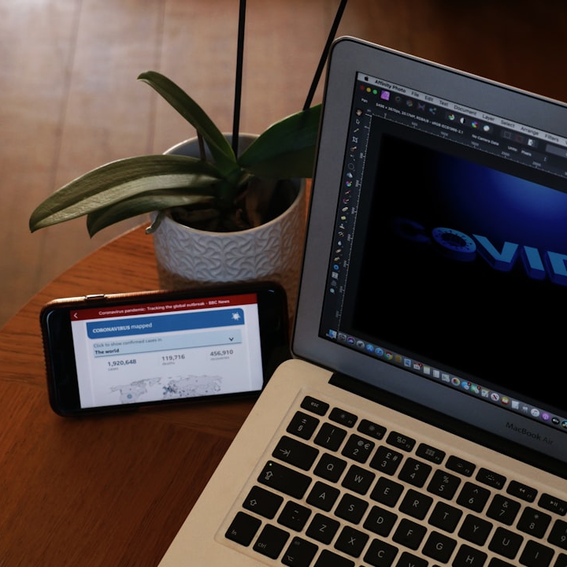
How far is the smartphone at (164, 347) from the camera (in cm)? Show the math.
Opposite edges: (44, 360), (289, 331)
Physical size parallel to the image plane ≈ 23.6 cm
Size in the image = √((289 − 44)² + (360 − 331)²) = 247 px
Focal length ≈ 900 px
Distance = focal length × physical size / size in the image = 900 × 23.6 / 247 = 86.0 cm
